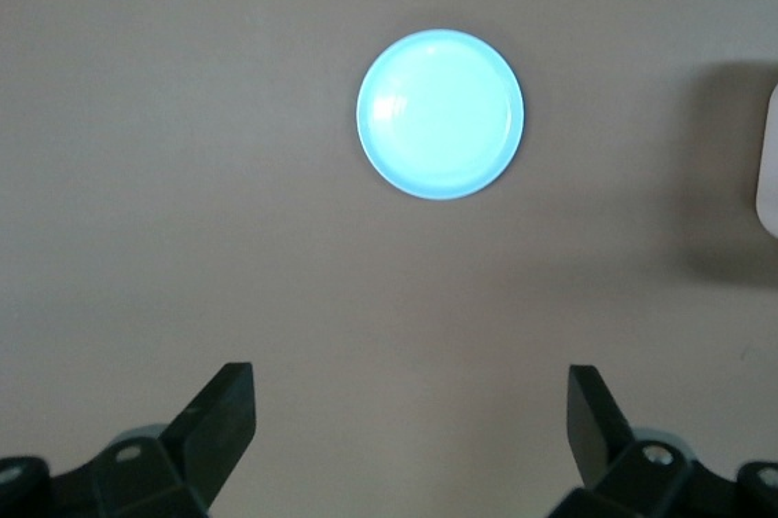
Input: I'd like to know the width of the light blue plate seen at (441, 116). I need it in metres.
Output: 0.186 m
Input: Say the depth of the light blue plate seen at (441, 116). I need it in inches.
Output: 23.8 in
